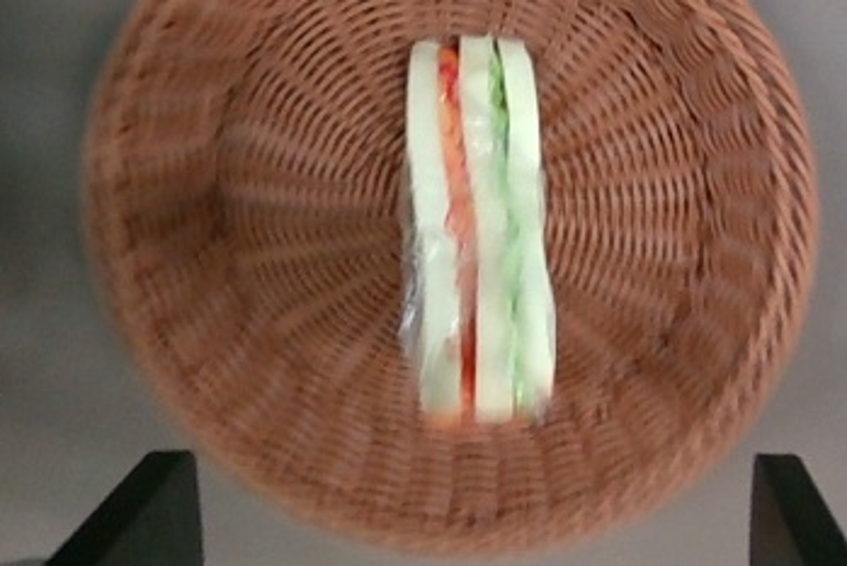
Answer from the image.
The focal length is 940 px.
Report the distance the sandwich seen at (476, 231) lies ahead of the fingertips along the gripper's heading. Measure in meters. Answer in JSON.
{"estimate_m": 0.167}
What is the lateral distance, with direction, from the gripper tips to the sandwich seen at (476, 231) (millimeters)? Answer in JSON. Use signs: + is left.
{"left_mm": 13}
